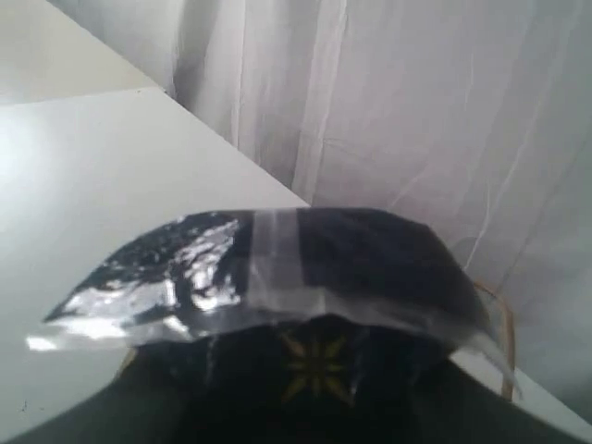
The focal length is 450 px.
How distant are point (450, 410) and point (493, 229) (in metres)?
0.604

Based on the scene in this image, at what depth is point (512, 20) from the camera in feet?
1.696

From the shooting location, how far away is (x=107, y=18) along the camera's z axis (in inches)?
55.03

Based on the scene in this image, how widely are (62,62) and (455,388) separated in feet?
3.741

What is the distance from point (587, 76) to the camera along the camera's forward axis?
47.9 cm

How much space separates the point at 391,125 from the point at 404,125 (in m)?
0.025

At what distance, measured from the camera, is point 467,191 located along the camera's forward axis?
63.1 centimetres

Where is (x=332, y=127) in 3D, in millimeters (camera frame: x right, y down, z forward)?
(65, -129, 790)

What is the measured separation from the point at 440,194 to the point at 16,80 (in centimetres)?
83.8

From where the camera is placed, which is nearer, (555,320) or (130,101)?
(555,320)

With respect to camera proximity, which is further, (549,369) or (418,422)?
(549,369)

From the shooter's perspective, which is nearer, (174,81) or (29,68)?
(29,68)

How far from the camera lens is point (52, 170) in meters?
0.689

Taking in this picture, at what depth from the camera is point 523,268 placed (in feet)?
1.978

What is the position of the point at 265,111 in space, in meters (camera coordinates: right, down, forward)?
(-0.059, -0.182, 0.920)

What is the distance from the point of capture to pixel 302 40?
77.7 centimetres

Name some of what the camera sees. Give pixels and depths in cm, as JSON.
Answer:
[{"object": "pale curtain", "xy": [416, 111], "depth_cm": 65.2}]

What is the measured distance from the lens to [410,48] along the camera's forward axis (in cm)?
62.6
